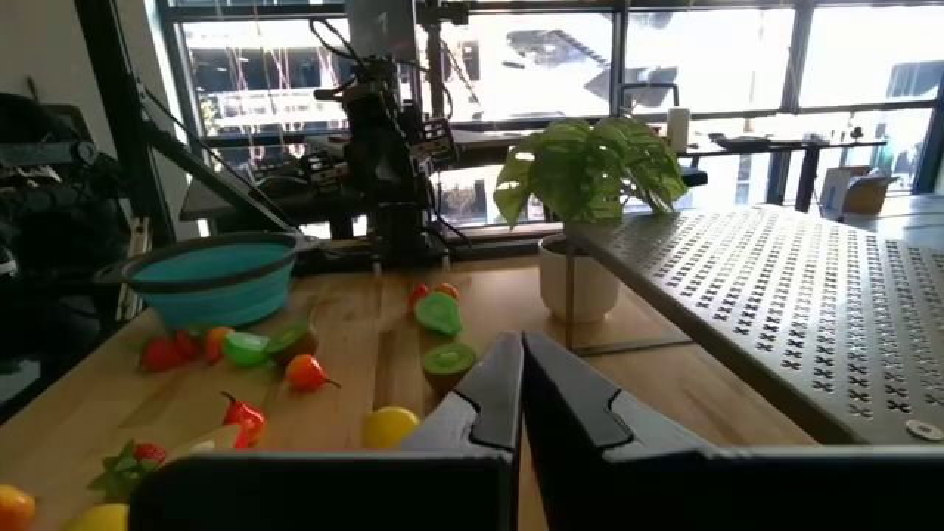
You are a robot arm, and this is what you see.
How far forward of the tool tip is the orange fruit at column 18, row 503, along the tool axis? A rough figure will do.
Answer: 0.13 m ahead.
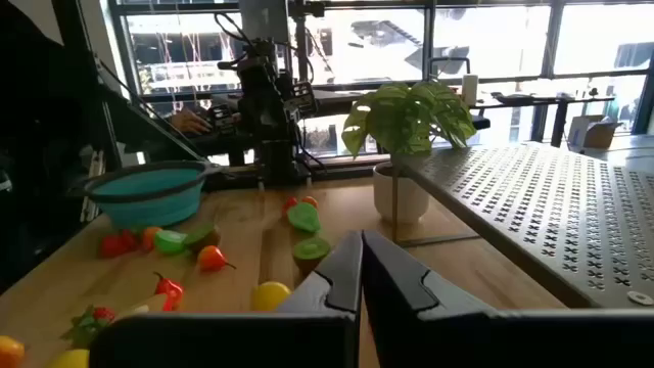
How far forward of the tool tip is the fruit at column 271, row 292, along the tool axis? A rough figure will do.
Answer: 0.18 m ahead.
